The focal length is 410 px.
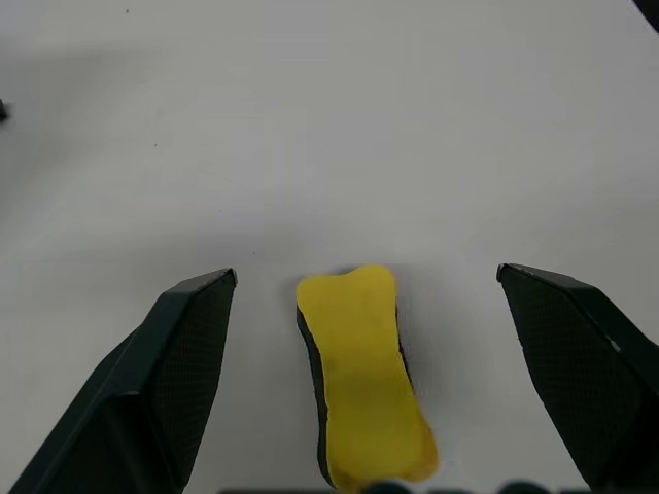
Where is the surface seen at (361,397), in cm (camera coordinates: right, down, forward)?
(1.2, 4.8, 12.8)

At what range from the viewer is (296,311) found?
0.540 feet

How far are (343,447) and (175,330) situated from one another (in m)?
0.076

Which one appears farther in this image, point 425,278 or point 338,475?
point 425,278

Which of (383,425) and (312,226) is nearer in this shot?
(383,425)

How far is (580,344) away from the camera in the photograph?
71 mm

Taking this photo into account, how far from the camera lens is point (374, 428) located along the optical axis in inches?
4.84

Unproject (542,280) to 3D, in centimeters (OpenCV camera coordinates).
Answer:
(4.6, 0.7, 8.6)

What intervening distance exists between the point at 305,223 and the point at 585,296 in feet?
0.405

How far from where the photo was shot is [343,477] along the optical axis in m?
0.117

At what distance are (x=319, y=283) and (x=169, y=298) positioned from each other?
0.257 feet

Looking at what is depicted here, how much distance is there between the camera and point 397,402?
12.7 centimetres

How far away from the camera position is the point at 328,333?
0.455 feet

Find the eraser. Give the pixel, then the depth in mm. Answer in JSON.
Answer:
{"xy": [361, 385], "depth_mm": 130}

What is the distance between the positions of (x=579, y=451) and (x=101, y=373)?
8.3 cm

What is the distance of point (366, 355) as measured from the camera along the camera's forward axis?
0.135 m

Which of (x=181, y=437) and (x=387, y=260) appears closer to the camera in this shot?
(x=181, y=437)

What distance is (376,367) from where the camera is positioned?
133 mm
